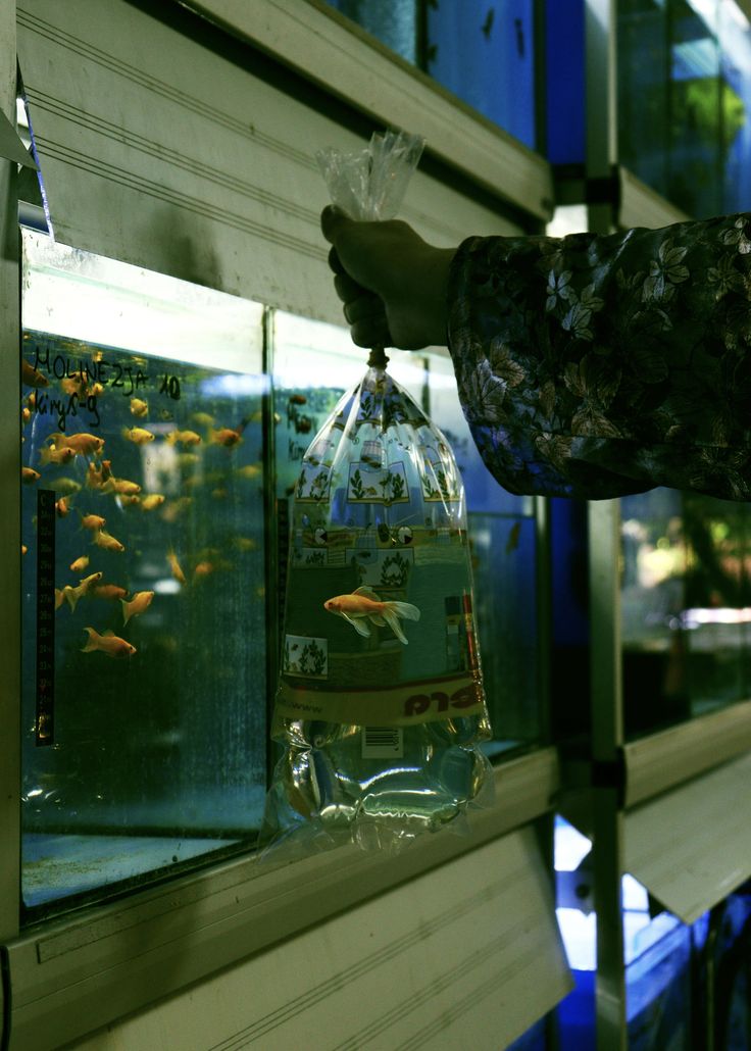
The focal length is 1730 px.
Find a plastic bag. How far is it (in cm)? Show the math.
Pixel: (378, 606)
Endpoints: (371, 843), (383, 139)
Apparent span = sqrt((383 - 371)^2 + (843 - 139)^2) = 704 px
Actual span ≈ 44.9 cm
Distance from the camera = focal length * actual span / apparent span = 1730 * 44.9 / 704 = 110.3 cm
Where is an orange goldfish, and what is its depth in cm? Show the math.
Pixel: (370, 611)
Endpoints: (323, 602), (418, 619)
Apparent span = sqrt((418 - 323)^2 + (619 - 602)^2) = 97 px
Actual span ≈ 5.7 cm
Distance from the camera = focal length * actual span / apparent span = 1730 * 5.7 / 97 = 101.7 cm
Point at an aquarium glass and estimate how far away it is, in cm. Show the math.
Pixel: (137, 572)
Endpoints: (137, 268), (137, 878)
Apparent span = 878 - 268 = 610 px
Actual span ≈ 40.2 cm
Distance from the camera = focal length * actual span / apparent span = 1730 * 40.2 / 610 = 114.0 cm
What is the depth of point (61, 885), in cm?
105.9
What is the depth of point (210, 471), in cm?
121.5
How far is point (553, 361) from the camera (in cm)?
102.9
